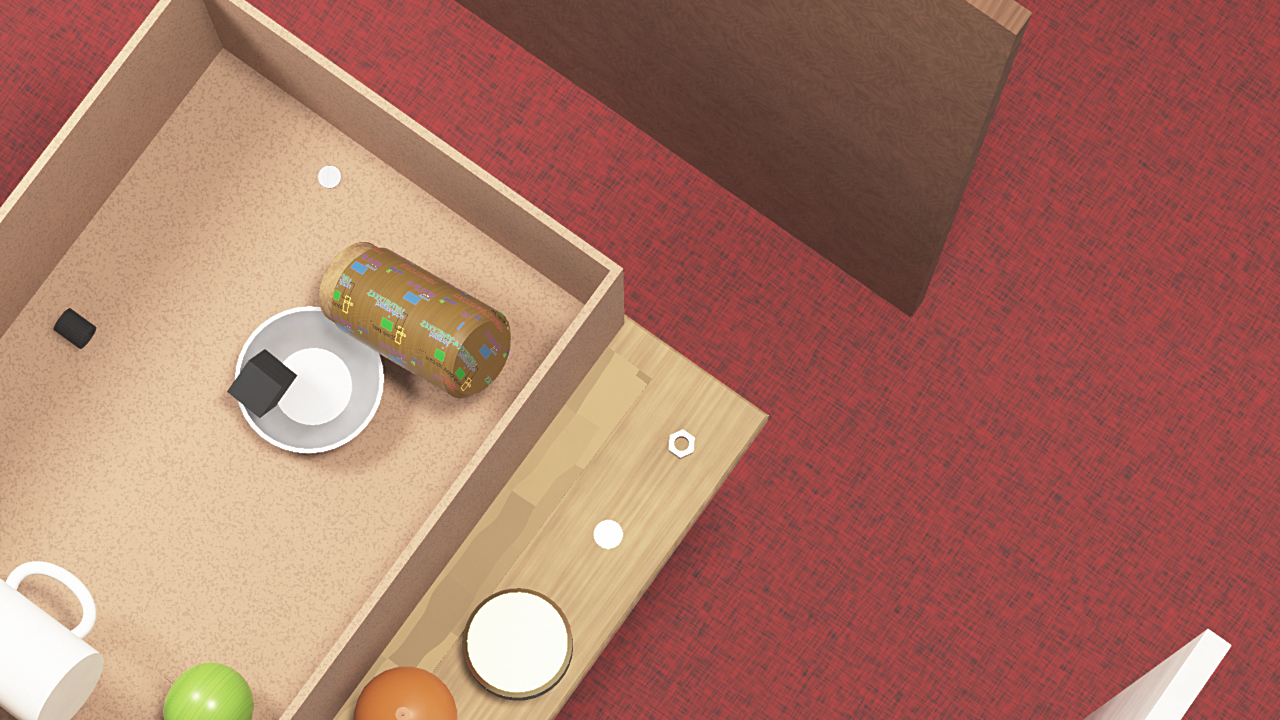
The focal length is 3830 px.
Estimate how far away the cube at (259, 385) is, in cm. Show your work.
True size: about 4.4 cm
Edge pixels: (244, 405), (279, 361)
Apparent size = sqrt((279 - 244)^2 + (405 - 361)^2) = 56 px
Distance = focal length * true size / apparent size = 3830 * 4.4 / 56 = 300.9 cm
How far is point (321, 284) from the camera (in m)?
2.953
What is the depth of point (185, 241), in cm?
304.5
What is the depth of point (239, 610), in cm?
299.4
